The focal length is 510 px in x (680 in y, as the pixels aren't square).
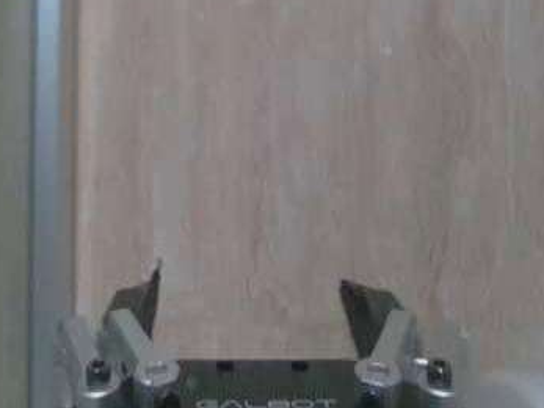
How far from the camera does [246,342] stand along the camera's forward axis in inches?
19.48

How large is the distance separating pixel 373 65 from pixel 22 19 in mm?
341

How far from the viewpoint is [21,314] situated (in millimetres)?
449

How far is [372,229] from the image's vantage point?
511 millimetres

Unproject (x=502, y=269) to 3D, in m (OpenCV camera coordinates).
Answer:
(0.222, 0.046, 0.522)

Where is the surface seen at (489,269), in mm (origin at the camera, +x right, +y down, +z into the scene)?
(210, 46, 521)

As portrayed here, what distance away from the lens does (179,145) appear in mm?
496

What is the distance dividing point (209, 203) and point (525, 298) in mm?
316

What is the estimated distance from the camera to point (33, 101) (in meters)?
0.444

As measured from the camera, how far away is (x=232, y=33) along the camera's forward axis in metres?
0.504

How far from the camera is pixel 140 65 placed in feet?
1.622

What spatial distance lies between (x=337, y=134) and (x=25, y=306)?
31.5 centimetres

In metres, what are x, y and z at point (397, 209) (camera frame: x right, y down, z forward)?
(0.120, 0.003, 0.514)

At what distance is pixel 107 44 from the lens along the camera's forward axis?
0.492 m

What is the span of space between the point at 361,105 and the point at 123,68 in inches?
9.44

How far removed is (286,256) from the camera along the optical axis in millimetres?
502

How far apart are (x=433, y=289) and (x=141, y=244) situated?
0.935ft

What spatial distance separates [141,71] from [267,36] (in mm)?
129
